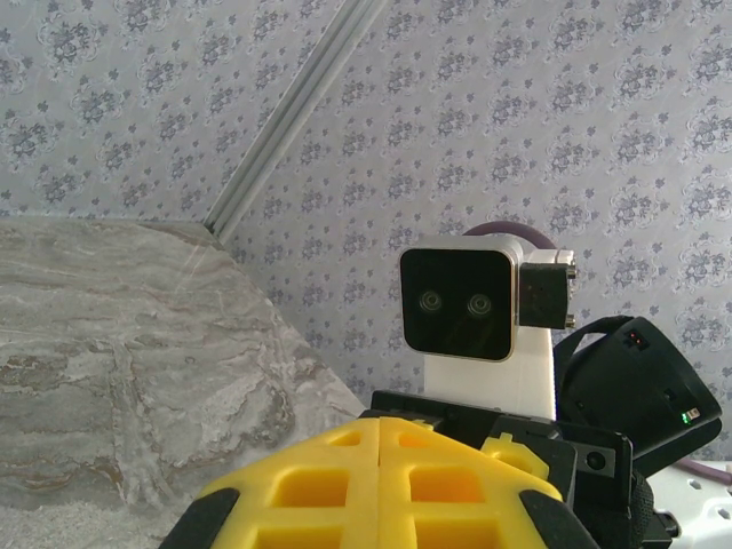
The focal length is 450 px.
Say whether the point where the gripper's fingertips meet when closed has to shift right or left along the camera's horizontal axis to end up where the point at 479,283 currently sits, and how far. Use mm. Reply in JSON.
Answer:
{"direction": "right", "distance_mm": 36}

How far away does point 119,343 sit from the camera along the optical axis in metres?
0.516

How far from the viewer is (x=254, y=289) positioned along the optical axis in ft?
2.592

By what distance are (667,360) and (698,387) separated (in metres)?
0.016

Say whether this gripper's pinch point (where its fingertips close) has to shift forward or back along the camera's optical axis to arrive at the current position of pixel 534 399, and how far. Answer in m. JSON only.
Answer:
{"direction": "forward", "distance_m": 0.068}

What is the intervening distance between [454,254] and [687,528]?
226mm

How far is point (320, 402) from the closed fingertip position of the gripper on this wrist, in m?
0.604

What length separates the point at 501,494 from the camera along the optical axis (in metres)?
0.062

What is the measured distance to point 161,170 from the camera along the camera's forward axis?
2.342ft

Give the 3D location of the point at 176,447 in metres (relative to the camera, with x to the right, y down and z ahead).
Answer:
(-0.203, 0.179, 0.463)

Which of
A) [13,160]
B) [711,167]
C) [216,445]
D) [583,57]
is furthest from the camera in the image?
[583,57]

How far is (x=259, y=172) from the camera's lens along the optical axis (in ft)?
2.808

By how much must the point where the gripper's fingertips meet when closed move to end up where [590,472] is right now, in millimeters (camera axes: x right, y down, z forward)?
(73, 32, 58)

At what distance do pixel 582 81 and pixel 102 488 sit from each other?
0.752 metres

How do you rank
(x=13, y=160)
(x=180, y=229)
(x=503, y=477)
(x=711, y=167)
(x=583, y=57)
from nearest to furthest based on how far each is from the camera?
(x=503, y=477), (x=13, y=160), (x=711, y=167), (x=583, y=57), (x=180, y=229)

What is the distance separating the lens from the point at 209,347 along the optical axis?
23.99 inches

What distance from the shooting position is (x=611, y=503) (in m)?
0.150

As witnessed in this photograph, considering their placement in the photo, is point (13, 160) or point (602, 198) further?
point (602, 198)

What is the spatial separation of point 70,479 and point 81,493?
15mm

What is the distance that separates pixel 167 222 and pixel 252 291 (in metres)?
0.189

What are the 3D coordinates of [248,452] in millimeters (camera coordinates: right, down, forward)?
(-142, 205, 518)

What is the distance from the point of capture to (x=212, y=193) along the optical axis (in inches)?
33.31

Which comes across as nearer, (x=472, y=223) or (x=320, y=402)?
(x=320, y=402)

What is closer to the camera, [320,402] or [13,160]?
[13,160]

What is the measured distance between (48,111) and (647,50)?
767 millimetres

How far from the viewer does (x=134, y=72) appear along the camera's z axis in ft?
1.855

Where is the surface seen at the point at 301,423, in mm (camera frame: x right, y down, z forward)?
(-96, 202, 610)
